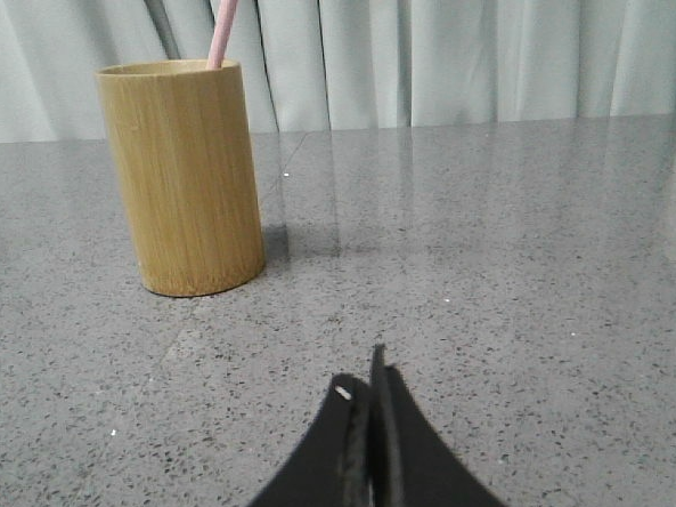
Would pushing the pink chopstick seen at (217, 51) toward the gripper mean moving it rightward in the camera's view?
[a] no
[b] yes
b

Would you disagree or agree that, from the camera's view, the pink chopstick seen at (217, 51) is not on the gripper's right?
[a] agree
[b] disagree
a

